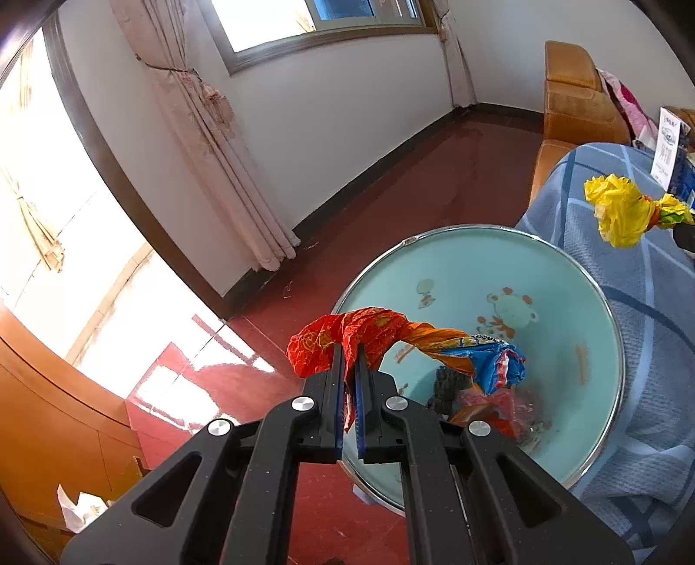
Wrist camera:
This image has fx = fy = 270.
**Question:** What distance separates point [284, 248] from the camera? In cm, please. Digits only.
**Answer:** 102.3

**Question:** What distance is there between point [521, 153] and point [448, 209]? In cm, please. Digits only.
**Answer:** 91.6

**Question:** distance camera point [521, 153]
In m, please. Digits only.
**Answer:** 1.399

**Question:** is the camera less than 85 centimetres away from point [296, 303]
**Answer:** No.

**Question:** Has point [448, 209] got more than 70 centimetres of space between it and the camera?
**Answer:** Yes.

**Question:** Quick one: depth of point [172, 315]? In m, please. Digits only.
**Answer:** 1.299

